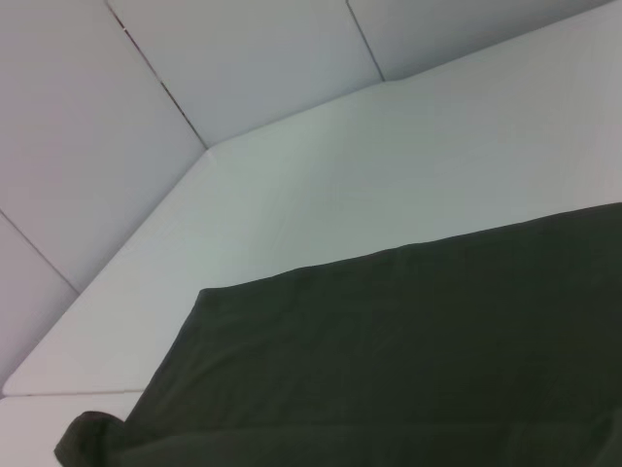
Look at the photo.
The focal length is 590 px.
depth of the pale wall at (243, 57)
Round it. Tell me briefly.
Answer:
Roughly 37 in.
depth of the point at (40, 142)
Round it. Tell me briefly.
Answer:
Roughly 34 in.
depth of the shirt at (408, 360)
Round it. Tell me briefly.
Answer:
Roughly 17 in.
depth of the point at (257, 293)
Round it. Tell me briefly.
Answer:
Roughly 24 in.
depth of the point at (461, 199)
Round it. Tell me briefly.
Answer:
Roughly 22 in.
